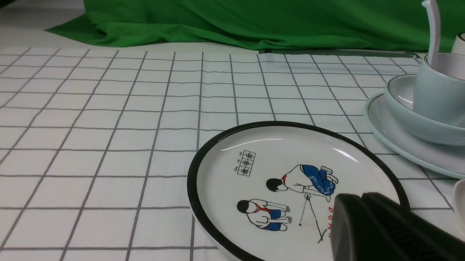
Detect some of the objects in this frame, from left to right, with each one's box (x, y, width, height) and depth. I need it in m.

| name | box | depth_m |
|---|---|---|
| green cloth | [48, 0, 417, 51] | 0.605 |
| white plate with black rim | [187, 121, 222, 140] | 0.300 |
| white dish | [364, 93, 101, 86] | 0.348 |
| light blue bowl | [384, 74, 81, 72] | 0.410 |
| light blue cup | [413, 53, 52, 74] | 0.348 |
| white spoon | [421, 0, 20, 70] | 0.351 |

